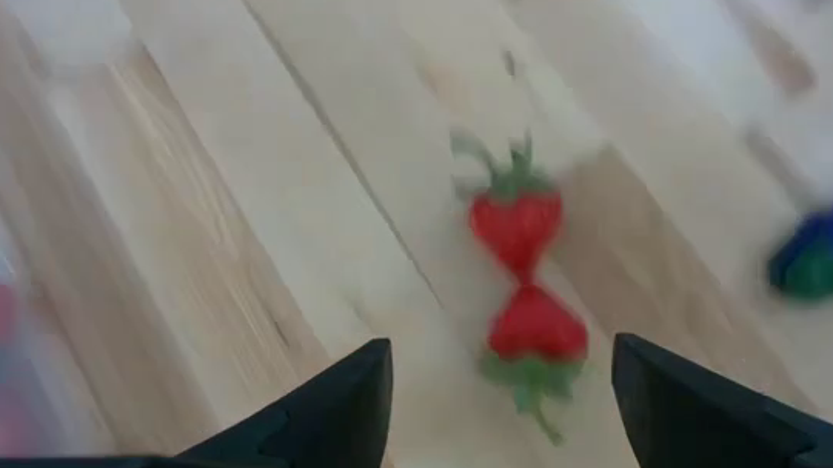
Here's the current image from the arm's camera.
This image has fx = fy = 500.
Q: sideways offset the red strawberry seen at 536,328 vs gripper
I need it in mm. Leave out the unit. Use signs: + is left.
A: -15
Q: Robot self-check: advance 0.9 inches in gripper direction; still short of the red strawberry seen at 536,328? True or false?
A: True
